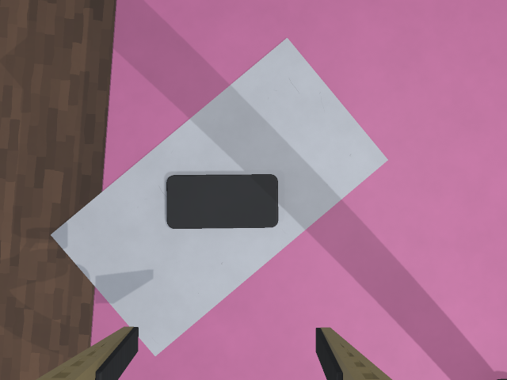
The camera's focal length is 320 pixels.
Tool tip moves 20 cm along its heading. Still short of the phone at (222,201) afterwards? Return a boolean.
true
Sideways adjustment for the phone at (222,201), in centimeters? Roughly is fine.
3 cm left, roughly.
